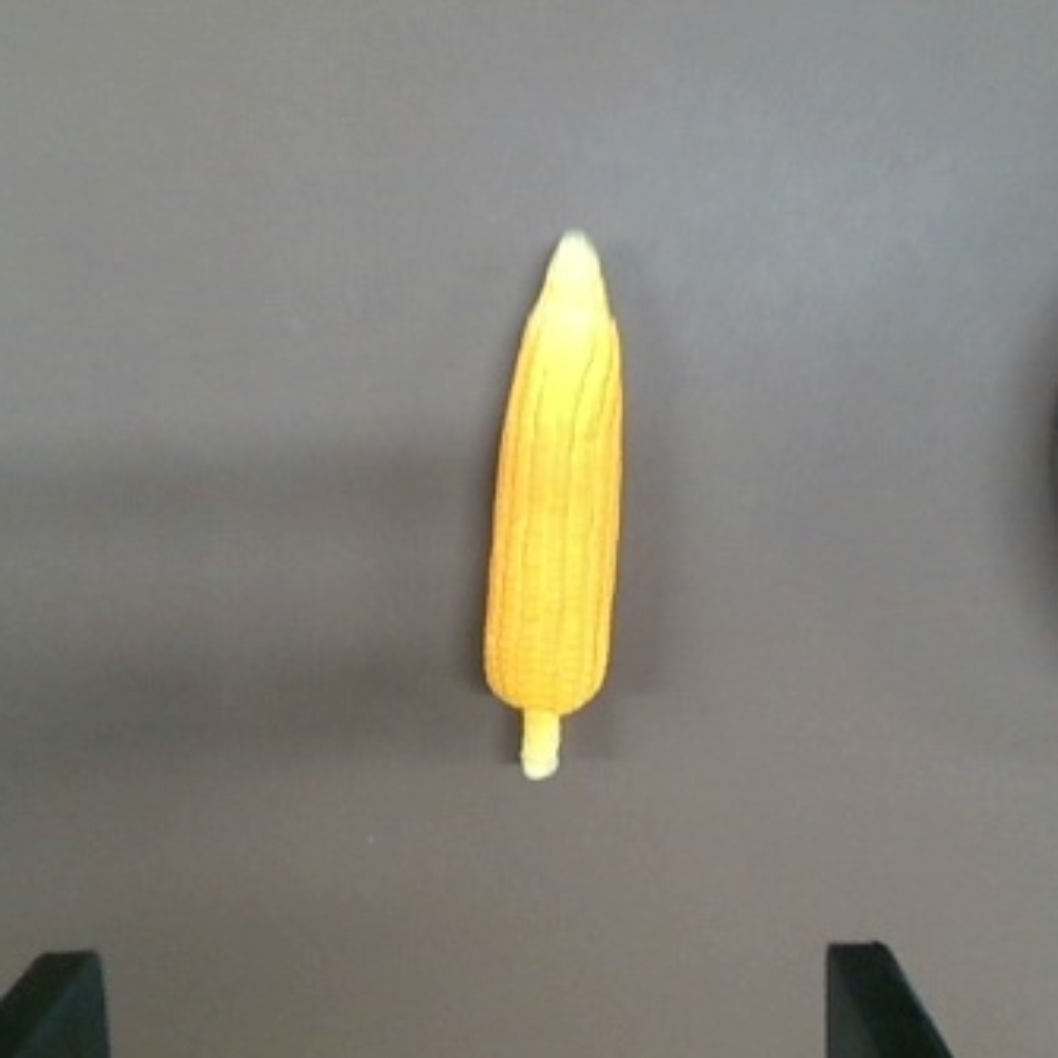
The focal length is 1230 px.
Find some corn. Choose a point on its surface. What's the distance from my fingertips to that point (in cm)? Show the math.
Where the fingertips would meet: pixel (470, 964), depth ≈ 16.4 cm
Corn: pixel (560, 434), depth ≈ 43.9 cm
Ahead = object depth - fingertip depth = 43.9 - 16.4 = 27.5 cm
Right of the fingertips ≈ 1.4 cm
Down from the fingertips ≈ -9.0 cm
Distance = √(ahead² + right² + down²) = √(27.5² + 1.4² + (-9.0)²) = 29.0 cm
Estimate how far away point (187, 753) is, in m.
0.510
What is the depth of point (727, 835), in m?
0.511
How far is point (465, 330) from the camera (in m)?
0.482
